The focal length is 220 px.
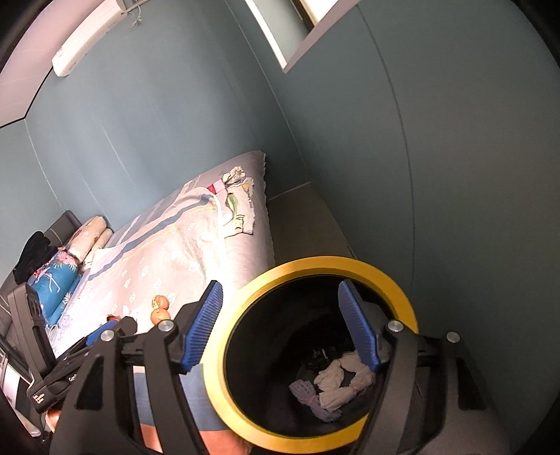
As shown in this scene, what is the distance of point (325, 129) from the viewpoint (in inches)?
22.95

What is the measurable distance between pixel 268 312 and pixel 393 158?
1.020 ft

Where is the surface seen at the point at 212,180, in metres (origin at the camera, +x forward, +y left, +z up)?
(1.356, 0.450, 0.307)

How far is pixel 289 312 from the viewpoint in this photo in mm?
354

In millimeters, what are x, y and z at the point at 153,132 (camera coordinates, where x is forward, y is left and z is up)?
(1449, 1065, 790)

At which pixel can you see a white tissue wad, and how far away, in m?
(336, 385), 0.329 m

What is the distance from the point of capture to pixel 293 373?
381mm

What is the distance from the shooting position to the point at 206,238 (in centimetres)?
62.6

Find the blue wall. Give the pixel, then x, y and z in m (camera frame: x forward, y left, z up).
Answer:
[455, 210], at (0.170, -0.182, 0.017)

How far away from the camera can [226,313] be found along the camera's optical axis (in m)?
0.302

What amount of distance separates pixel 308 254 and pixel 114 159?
6.274 ft

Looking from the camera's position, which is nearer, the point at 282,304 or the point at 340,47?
the point at 340,47

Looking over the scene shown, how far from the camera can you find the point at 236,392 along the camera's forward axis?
228 millimetres

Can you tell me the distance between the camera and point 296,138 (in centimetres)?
147.7

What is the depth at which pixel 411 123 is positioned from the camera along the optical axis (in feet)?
0.610

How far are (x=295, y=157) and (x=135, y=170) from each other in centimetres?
146.4

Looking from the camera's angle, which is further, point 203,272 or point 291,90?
point 291,90

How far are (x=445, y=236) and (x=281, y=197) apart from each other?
165.0 cm

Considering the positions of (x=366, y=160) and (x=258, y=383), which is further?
(x=366, y=160)
